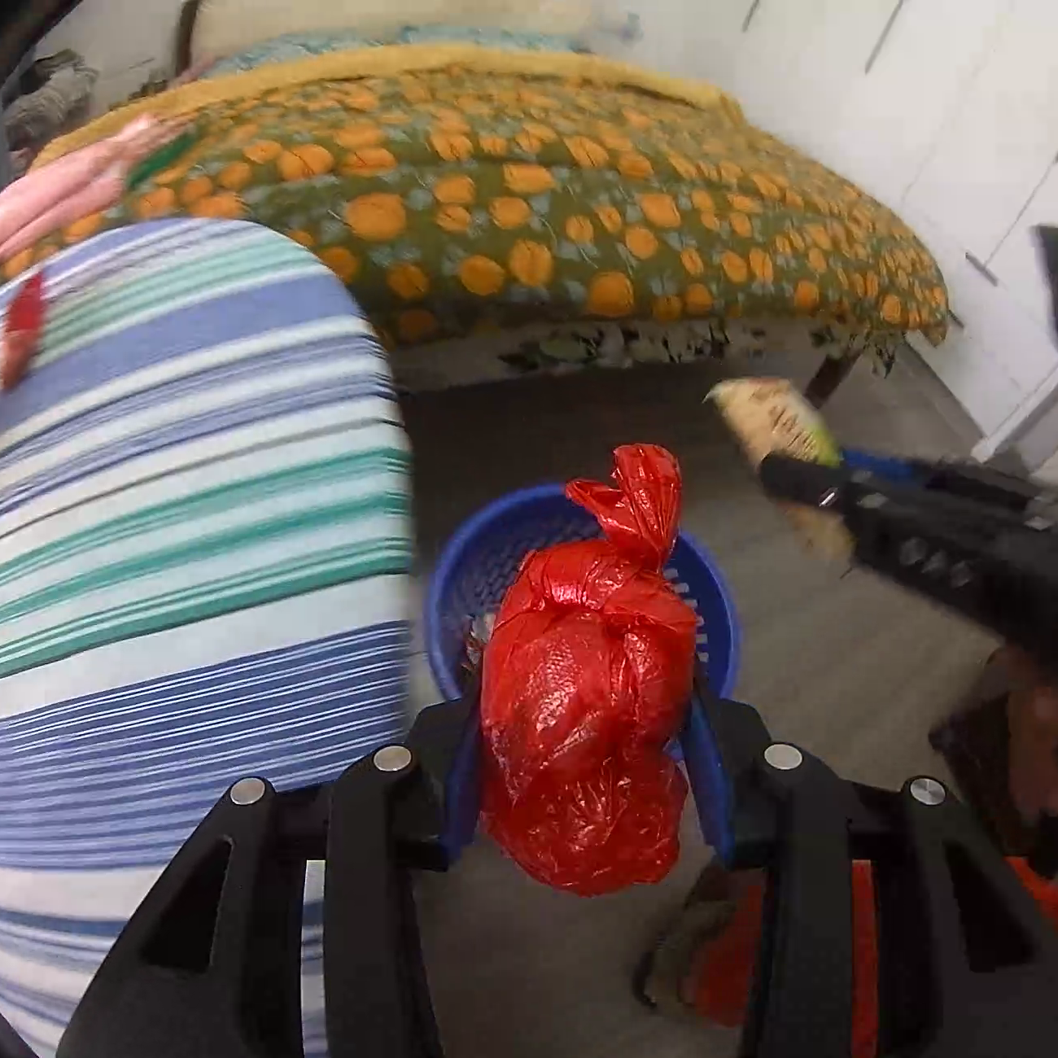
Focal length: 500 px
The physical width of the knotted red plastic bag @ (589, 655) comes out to 4.2 centimeters.
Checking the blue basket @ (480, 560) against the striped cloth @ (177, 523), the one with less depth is the striped cloth.
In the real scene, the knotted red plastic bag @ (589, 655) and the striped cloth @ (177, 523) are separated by 14.3 centimeters, point to point.
